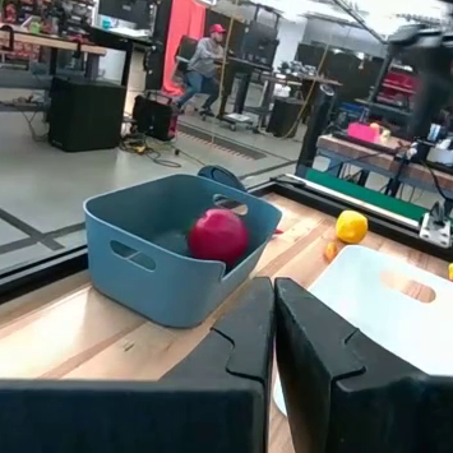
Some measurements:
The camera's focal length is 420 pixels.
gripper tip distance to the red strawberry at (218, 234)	325 millimeters
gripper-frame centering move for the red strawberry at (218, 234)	left: 32 millimeters, down: 99 millimeters
